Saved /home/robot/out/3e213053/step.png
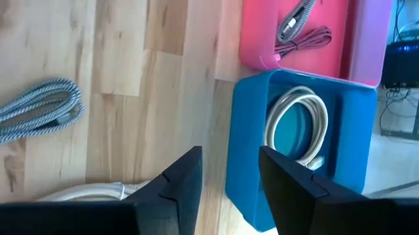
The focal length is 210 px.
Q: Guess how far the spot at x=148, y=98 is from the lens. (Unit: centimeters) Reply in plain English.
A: That's 22.4 cm.
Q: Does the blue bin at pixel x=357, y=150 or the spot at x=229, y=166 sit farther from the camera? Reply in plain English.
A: The blue bin at pixel x=357, y=150 is further.
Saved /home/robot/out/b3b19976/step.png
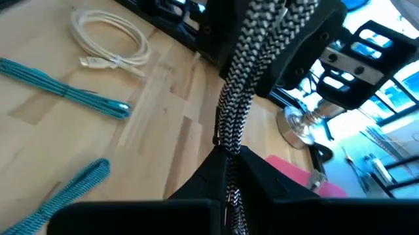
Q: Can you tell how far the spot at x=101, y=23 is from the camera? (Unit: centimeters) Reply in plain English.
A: Looks like 41.9 cm.
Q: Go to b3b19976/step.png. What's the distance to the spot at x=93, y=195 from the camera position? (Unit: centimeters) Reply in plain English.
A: 25.6 cm, roughly.
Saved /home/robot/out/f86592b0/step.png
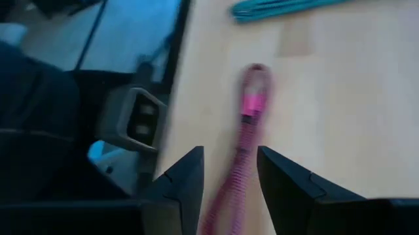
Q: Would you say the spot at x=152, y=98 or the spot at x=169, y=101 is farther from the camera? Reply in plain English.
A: Looks like the spot at x=169, y=101.
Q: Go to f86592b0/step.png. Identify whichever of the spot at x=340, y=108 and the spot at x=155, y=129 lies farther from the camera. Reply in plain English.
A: It's the spot at x=155, y=129.
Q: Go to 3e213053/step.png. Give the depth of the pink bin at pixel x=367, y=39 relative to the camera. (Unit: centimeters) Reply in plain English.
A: Depth: 36.8 cm.
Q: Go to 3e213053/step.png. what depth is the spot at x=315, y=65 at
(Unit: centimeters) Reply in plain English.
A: Looks like 36.0 cm.
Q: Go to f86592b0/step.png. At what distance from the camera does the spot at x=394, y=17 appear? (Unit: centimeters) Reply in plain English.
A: I'd say 17.3 cm.
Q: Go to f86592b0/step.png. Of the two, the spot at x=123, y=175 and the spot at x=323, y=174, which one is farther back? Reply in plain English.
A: The farther one is the spot at x=123, y=175.
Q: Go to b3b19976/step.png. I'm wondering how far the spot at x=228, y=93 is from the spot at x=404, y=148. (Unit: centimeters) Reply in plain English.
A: That's roughly 406.2 cm.
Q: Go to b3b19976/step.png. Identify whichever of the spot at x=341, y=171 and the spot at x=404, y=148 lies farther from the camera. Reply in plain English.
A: The spot at x=404, y=148 is farther.
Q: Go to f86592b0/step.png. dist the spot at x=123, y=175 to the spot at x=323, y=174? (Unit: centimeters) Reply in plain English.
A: Somewhere around 17.1 cm.
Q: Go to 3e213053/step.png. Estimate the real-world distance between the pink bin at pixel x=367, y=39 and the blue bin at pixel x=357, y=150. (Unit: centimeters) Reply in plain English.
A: That's roughly 19.6 cm.
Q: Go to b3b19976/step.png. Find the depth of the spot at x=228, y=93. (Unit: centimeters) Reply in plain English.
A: It's 8.7 cm away.
